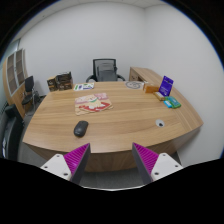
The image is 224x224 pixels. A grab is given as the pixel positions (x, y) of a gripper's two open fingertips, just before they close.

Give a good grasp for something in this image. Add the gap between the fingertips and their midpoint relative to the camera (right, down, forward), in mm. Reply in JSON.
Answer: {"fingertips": [[73, 128], [87, 134]], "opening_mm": 89, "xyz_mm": [-170, 104, 433]}

